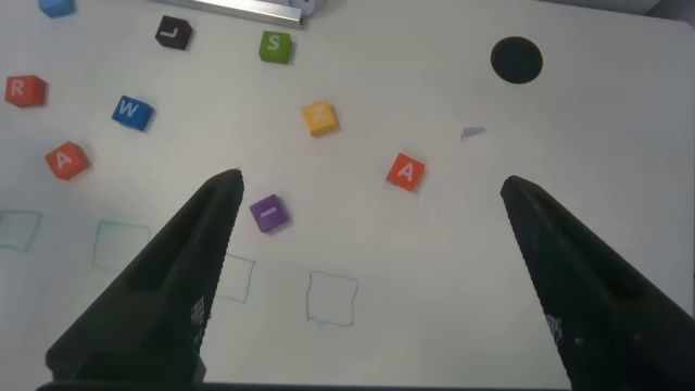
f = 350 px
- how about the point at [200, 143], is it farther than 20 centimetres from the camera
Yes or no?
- yes
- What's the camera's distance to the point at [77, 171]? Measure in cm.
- approx. 37.9 centimetres
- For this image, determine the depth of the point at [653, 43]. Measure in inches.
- approx. 16.0 inches
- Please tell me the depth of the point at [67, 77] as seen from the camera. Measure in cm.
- approx. 40.4 centimetres
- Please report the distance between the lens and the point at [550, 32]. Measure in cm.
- approx. 40.9 centimetres
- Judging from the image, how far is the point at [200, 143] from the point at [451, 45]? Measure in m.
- approx. 0.307 metres
